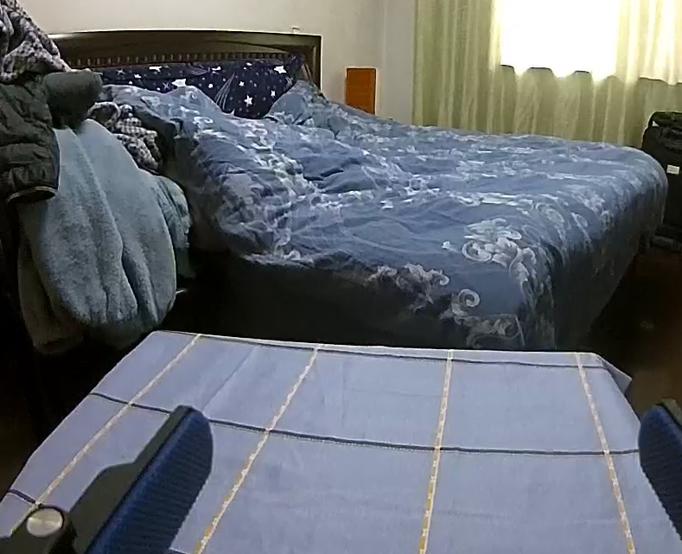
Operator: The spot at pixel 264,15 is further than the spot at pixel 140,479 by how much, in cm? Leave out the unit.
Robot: 265.0
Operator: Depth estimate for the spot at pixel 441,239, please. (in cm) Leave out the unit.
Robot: 80.9
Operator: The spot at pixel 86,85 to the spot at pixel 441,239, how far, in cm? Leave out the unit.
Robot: 68.8
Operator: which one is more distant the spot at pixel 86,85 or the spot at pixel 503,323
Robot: spot at pixel 86,85
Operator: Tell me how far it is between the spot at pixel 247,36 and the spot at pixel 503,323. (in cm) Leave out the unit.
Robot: 248.2
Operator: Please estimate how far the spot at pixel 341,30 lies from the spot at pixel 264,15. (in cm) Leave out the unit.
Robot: 70.0
